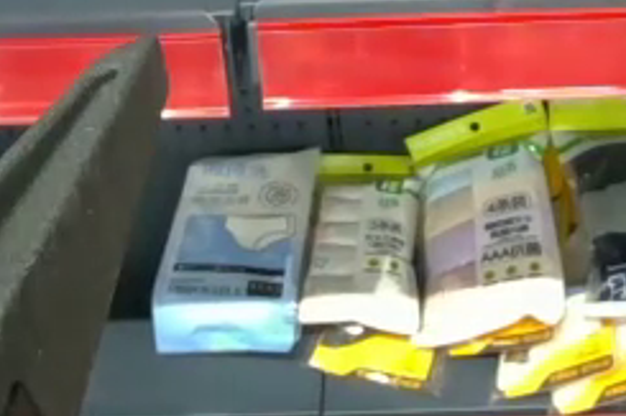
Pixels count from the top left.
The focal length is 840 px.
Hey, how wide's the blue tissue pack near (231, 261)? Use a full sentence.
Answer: To grasp the blue tissue pack near (231, 261), the gripper must open about 120 millimetres.
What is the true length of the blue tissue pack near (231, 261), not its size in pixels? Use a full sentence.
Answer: The longest visible dimension of the blue tissue pack near (231, 261) is 177 millimetres.
